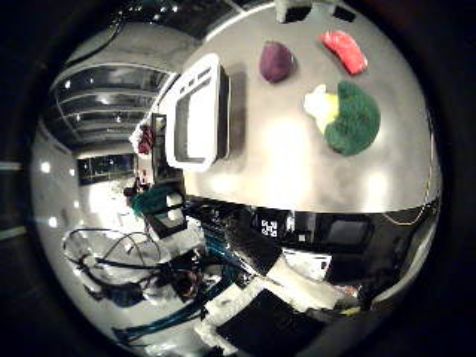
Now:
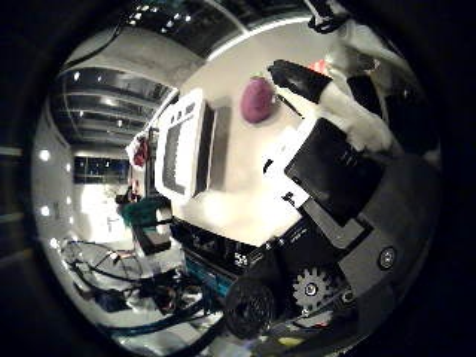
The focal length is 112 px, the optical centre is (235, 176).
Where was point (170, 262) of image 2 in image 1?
[188, 242]
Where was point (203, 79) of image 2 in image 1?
[208, 53]
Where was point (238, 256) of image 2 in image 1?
[265, 224]
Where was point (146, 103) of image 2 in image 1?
[144, 93]
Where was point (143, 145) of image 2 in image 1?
[146, 132]
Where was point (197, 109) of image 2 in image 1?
[214, 70]
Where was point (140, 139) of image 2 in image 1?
[143, 127]
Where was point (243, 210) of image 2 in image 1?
[268, 172]
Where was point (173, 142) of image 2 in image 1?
[183, 114]
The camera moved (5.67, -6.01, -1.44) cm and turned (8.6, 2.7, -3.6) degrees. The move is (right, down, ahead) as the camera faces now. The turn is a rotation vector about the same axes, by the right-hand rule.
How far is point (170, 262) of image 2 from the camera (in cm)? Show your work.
Match in image 1: (188, 242)
Lens distortion: too large to triangulate
Depth by eye ≈ 38.3 cm
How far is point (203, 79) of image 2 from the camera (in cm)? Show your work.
Match in image 1: (208, 53)
Lens distortion: too large to triangulate
Depth by eye ≈ 50.3 cm
